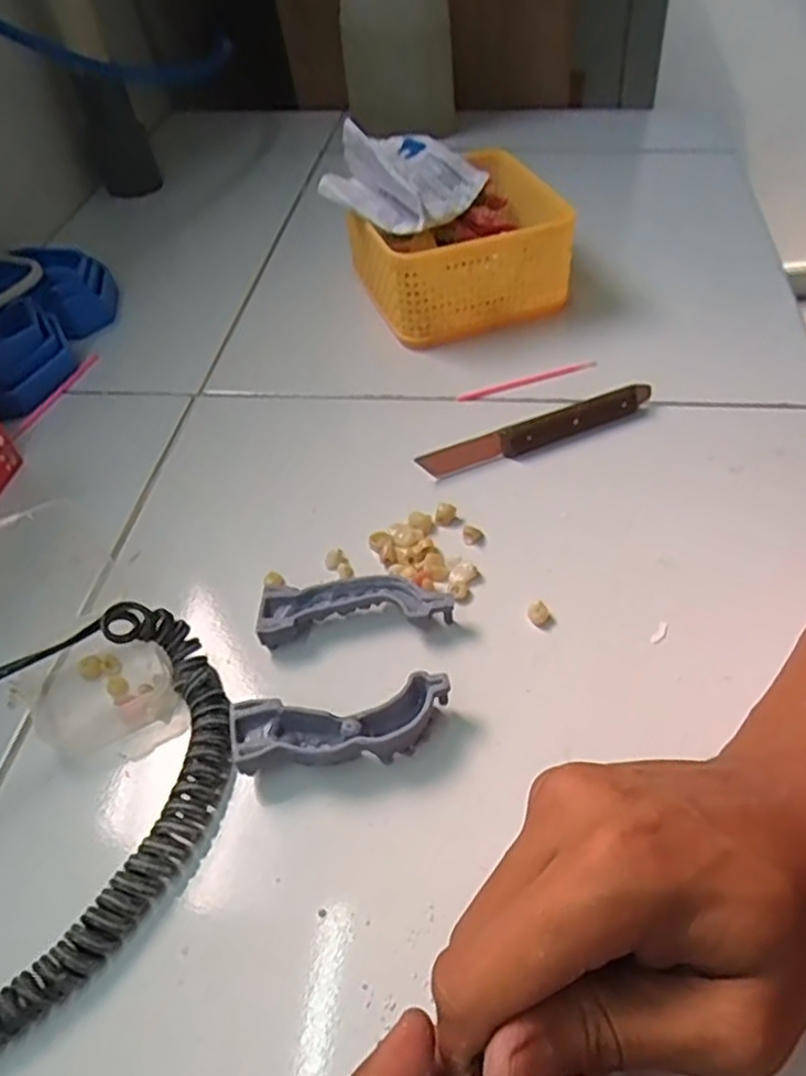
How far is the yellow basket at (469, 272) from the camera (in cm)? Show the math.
Opposite edges: (373, 303), (570, 205)
Real span parallel to the image plane ≈ 15.6 cm
Apparent span = √((570 − 373)² + (303 − 205)²) = 220 px
Focal length ≈ 720 px
Distance = focal length × real span / apparent span = 720 × 15.6 / 220 = 51.1 cm
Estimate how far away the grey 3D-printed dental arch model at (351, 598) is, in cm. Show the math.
Opposite edges: (256, 623), (454, 599)
Real span parallel to the image plane ≈ 9.3 cm
Apparent span = √((454 − 256)² + (623 − 599)²) = 199 px
Distance = focal length × real span / apparent span = 720 × 9.3 / 199 = 33.6 cm
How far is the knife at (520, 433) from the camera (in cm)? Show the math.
Opposite edges: (426, 472), (651, 395)
Real span parallel to the image plane ≈ 14.1 cm
Apparent span = √((651 − 426)² + (472 − 395)²) = 238 px
Distance = focal length × real span / apparent span = 720 × 14.1 / 238 = 42.7 cm
